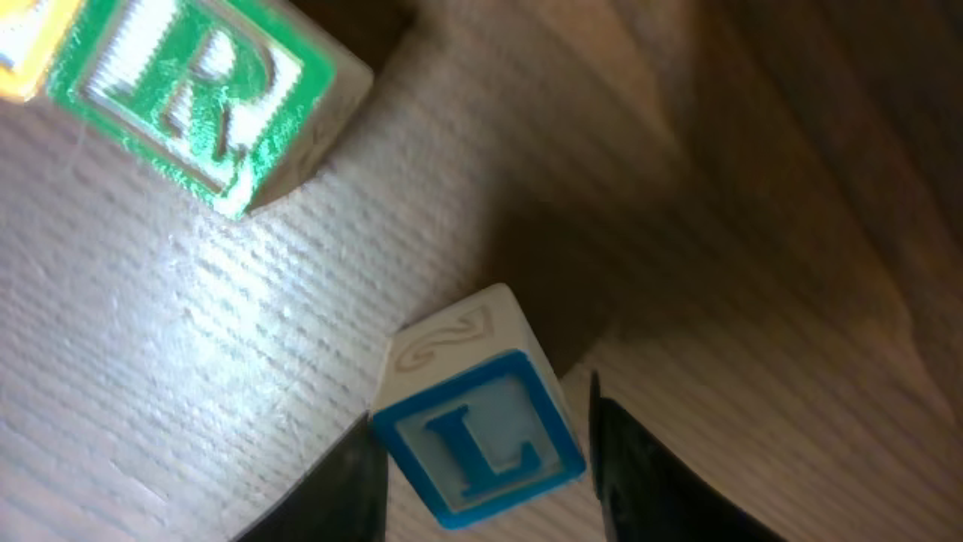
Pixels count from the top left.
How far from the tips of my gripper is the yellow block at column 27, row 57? 91 millimeters.
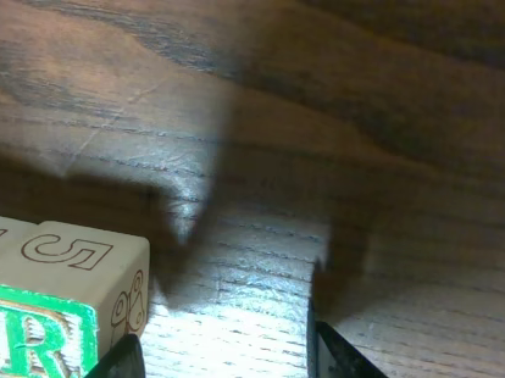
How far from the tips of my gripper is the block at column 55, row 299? 40 millimeters.
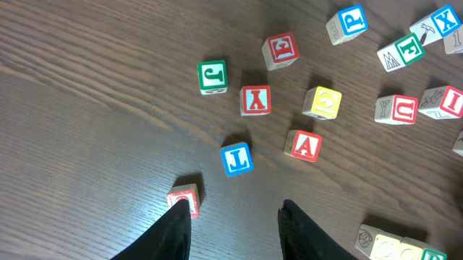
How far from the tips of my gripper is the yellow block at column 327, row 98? 207 millimeters.
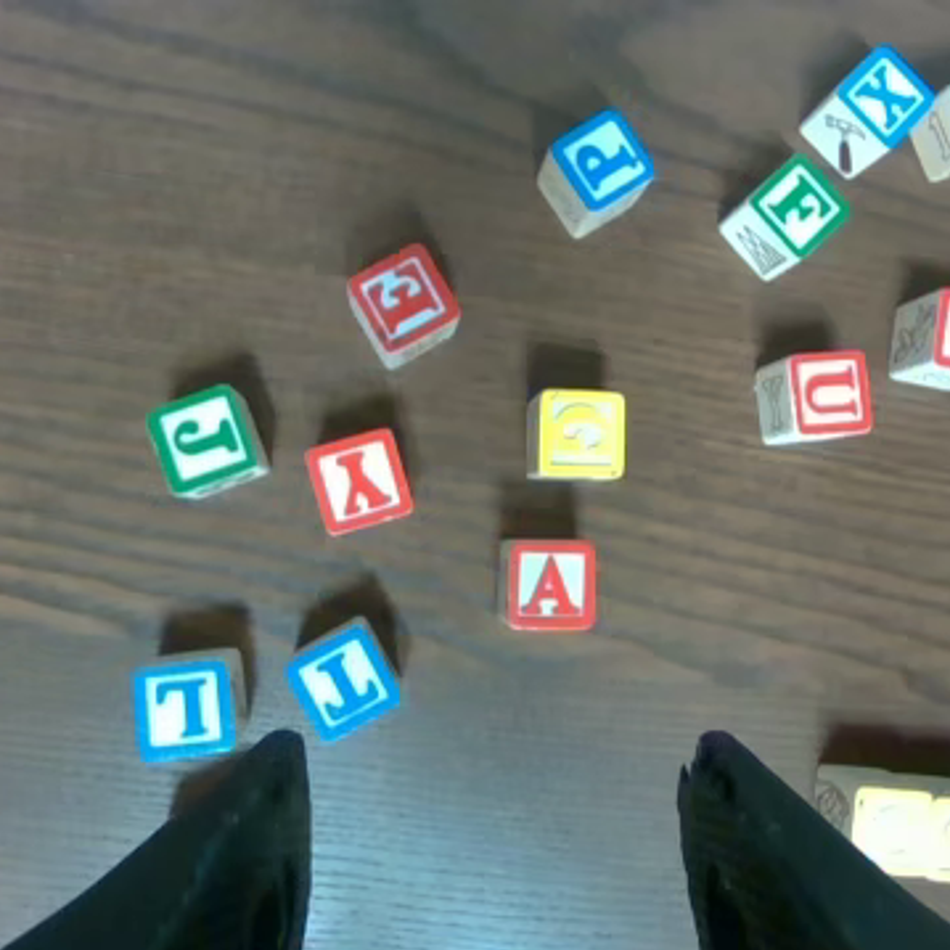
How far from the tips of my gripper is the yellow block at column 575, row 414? 215 millimeters.
